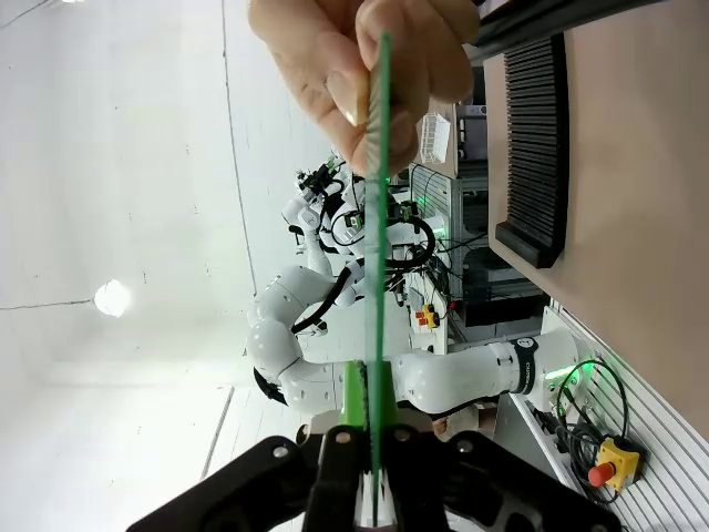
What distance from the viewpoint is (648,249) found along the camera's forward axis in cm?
37.4

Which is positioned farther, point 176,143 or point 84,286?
point 84,286

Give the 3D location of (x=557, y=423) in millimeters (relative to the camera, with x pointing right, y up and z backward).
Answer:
(503, -374, -861)

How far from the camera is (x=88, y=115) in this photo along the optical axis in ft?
12.95

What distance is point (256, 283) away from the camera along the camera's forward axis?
5196mm

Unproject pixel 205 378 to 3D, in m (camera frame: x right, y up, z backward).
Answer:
(-1.699, -1.173, -4.172)

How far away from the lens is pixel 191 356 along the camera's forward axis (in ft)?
14.95

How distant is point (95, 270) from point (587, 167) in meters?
5.74

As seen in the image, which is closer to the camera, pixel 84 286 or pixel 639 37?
pixel 639 37

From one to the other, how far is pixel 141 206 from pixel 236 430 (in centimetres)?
302.1

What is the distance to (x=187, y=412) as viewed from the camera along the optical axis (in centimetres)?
366.3

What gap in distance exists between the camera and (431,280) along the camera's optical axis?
86.17 inches

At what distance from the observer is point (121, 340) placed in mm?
4821

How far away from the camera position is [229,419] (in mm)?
3612

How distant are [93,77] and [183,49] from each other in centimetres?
125.2

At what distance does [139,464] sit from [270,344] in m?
3.23

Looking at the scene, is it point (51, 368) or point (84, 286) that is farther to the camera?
point (84, 286)
